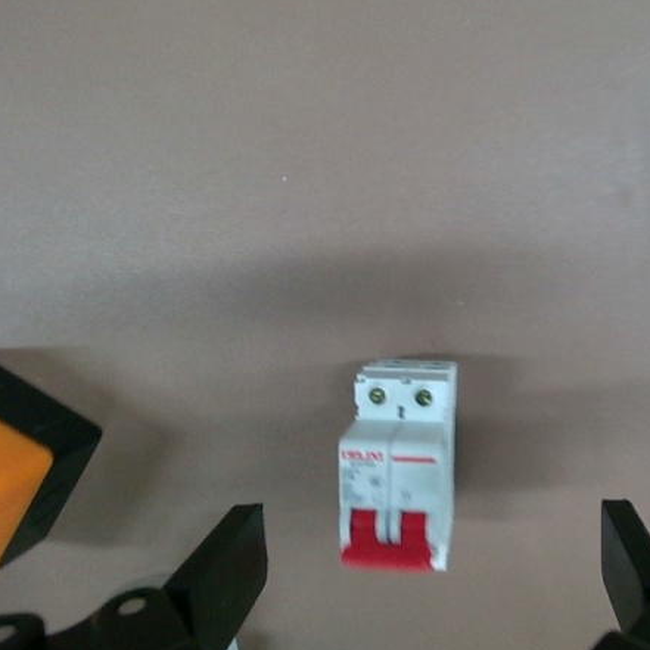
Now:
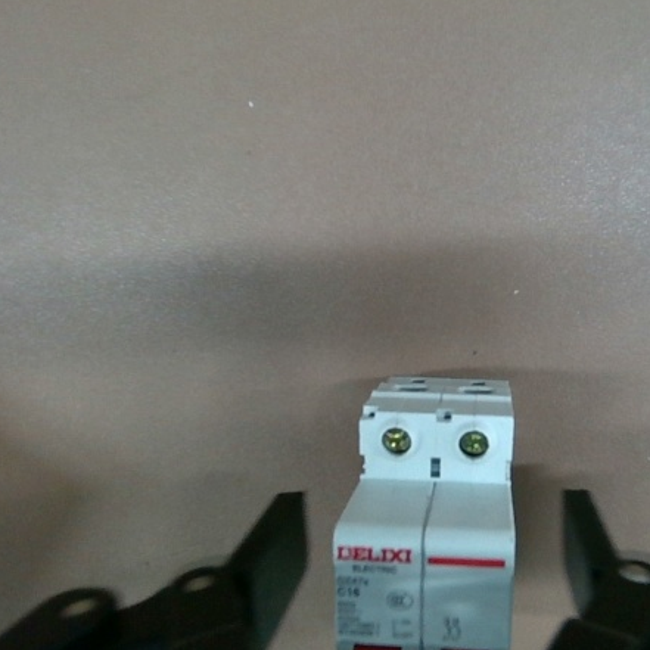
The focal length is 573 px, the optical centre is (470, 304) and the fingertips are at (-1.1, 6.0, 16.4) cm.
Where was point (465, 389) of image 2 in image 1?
[423, 366]
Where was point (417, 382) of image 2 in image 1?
[394, 362]
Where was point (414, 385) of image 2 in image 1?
[392, 364]
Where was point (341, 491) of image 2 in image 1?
[341, 428]
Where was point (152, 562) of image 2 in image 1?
[218, 484]
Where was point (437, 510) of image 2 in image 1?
[400, 434]
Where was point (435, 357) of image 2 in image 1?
[407, 346]
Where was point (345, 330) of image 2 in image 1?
[347, 328]
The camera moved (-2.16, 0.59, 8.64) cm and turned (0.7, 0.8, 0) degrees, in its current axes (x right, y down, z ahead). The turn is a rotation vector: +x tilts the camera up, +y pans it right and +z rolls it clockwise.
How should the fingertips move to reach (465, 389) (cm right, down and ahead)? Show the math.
Match in image 1: (423, 366)
Lens distortion: small
Without the rotation = (423, 366) rotated by (-0.7, -0.8, 0) degrees = (415, 373)
Shift in x = 415 - 465 = -50 px
Pixels from centre = 415 - 470 = -55 px
Depth = (focal length * move right - pixels from centre * move ahead) / shift = (573 * (-2.16) - (-55) * 8.64) / (-50) = (-1237.68 - (-475.2)) / (-50) = -762.48 / (-50) = 15.2 cm
Right of the camera = (x - centre x) * depth / focal length = (465 - 470) * 15.2 / 573 = -0.1 cm
Down from the camera = (y - centre y) * depth / focal length = (389 - 304) * 15.2 / 573 = 2.3 cm
Offset = (right, down, depth) - fingertips = (-0.1, 2.3, 15.2) - (-1.1, 6.0, 16.4) = (1.0, -3.7, -1.2) cm
If I closed now, would that point be between the fingertips? no
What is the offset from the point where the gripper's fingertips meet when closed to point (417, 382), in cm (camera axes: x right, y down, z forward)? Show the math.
Match in image 1: (394, 362)
Lens distortion: small
Without the rotation = (394, 362) rotated by (-0.7, -0.8, 0) degrees = (386, 369)
Shift in x = 386 - 417 = -31 px
Pixels from centre = 386 - 470 = -84 px
Depth = (focal length * move right - pixels from centre * move ahead) / shift = (573 * (-2.16) - (-84) * 8.64) / (-31) = (-1237.68 - (-725.76)) / (-31) = -511.92 / (-31) = 16.5 cm
Right of the camera = (x - centre x) * depth / focal length = (417 - 470) * 16.5 / 573 = -1.5 cm
Down from the camera = (y - centre y) * depth / focal length = (382 - 304) * 16.5 / 573 = 2.2 cm
Offset = (right, down, depth) - fingertips = (-1.5, 2.2, 16.5) - (-1.1, 6.0, 16.4) = (-0.4, -3.8, 0.1) cm
If I closed now, would that point be between the fingertips? no
